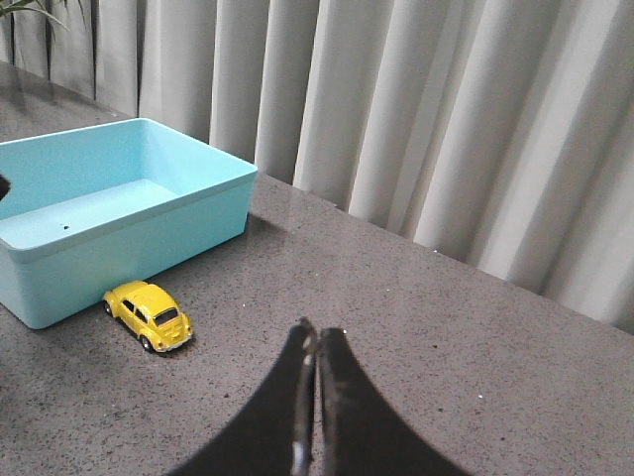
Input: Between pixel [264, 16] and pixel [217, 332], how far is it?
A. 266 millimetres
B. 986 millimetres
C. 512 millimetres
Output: C. 512 millimetres
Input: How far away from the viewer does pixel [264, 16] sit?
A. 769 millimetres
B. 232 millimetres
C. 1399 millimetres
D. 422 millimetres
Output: A. 769 millimetres
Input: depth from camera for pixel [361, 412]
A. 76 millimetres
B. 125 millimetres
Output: A. 76 millimetres
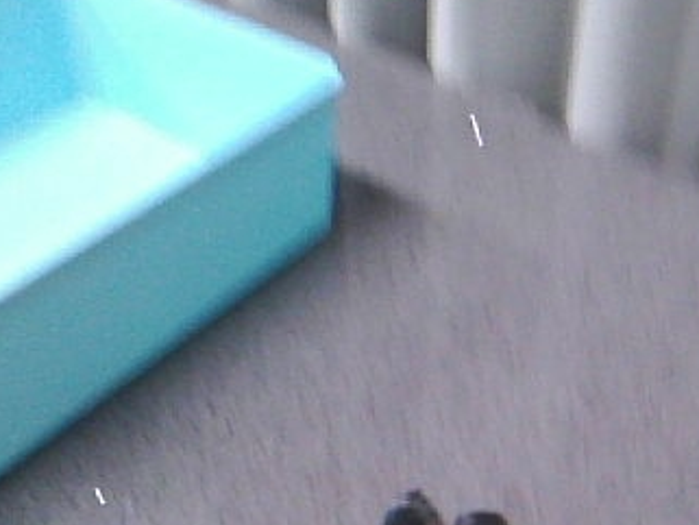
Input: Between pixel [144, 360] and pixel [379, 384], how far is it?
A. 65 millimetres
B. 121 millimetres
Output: B. 121 millimetres
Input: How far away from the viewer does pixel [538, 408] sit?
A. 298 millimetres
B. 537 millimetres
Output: B. 537 millimetres
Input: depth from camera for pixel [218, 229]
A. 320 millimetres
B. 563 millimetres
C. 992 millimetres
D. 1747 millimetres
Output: B. 563 millimetres
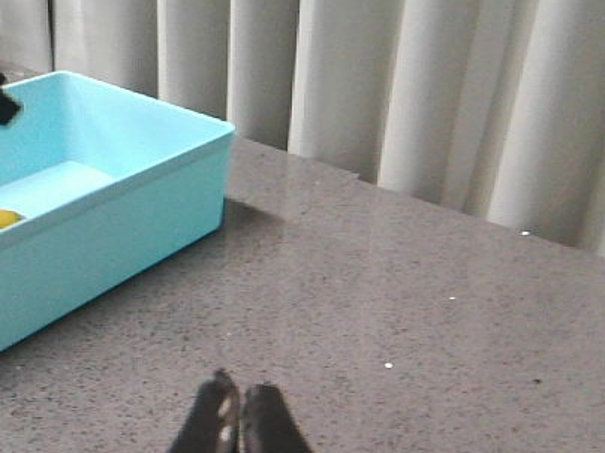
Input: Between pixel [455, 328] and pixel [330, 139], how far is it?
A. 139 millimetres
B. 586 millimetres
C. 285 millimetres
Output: C. 285 millimetres
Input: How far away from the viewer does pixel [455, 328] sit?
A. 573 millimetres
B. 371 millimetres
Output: A. 573 millimetres
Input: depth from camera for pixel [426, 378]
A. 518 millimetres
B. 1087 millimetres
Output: A. 518 millimetres
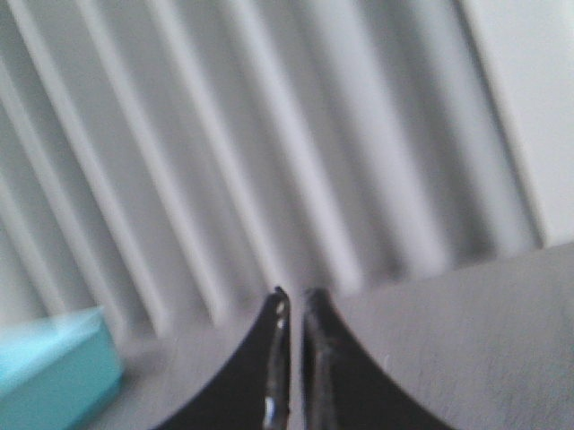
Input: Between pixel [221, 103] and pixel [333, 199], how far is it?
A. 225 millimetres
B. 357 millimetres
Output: A. 225 millimetres
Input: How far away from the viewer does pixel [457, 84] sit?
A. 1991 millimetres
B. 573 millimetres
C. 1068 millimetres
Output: B. 573 millimetres
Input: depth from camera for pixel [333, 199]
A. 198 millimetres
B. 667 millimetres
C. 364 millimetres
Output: B. 667 millimetres
